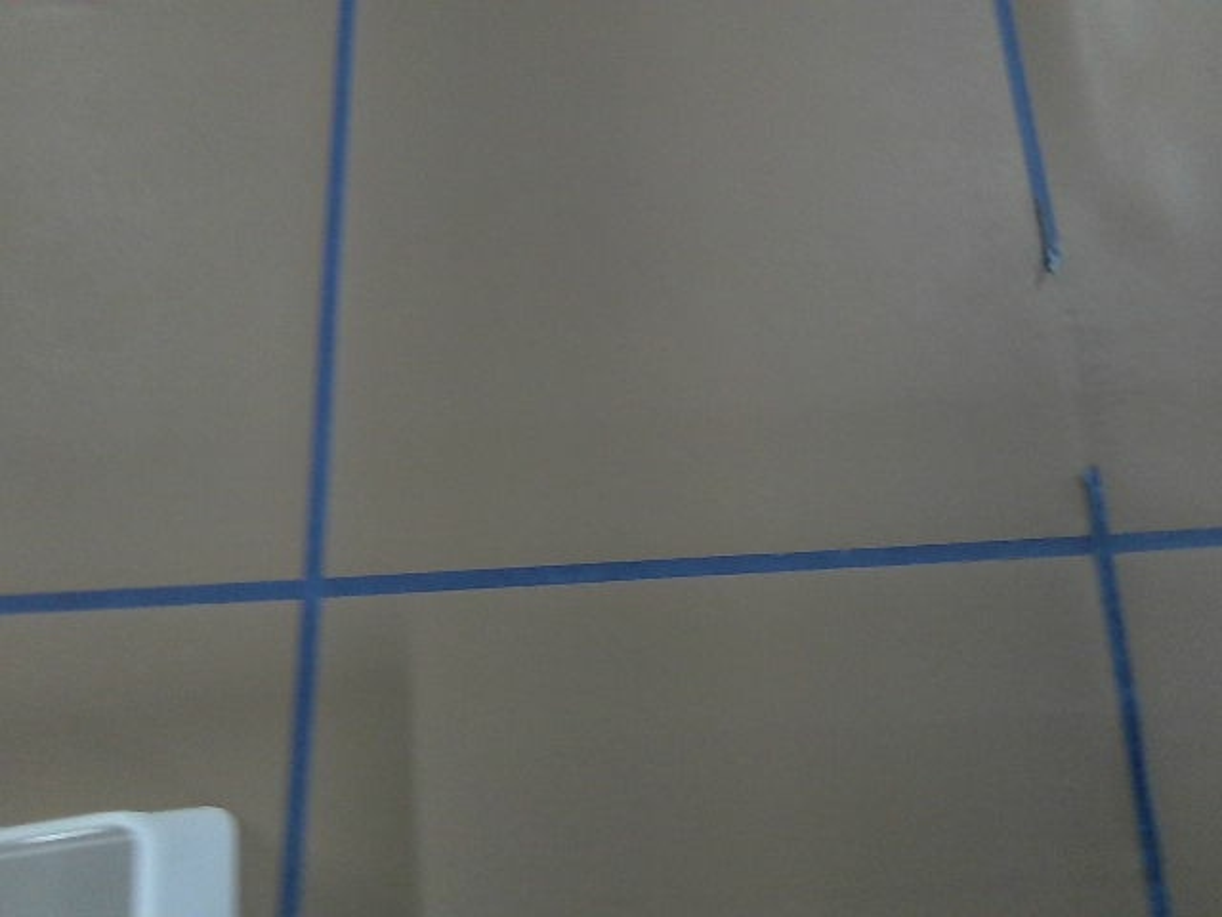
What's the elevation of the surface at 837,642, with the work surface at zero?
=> It's 0 mm up.
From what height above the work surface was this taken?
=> It's 430 mm up.
